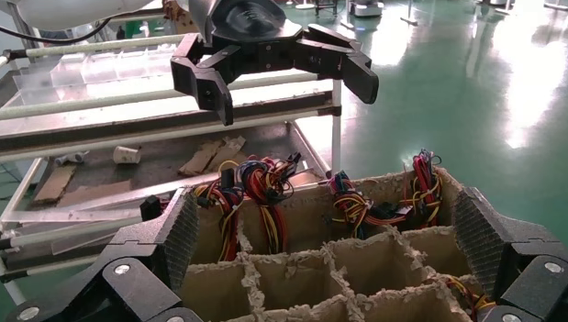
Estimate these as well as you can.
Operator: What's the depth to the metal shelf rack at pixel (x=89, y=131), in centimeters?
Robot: 104.6
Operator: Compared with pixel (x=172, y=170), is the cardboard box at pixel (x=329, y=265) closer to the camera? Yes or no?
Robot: Yes
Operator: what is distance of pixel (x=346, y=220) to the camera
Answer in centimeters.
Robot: 50.2
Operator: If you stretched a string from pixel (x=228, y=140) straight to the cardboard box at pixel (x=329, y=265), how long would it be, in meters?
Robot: 1.386
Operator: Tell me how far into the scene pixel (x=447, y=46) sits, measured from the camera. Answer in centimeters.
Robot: 409.7
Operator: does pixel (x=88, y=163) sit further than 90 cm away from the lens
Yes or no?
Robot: Yes
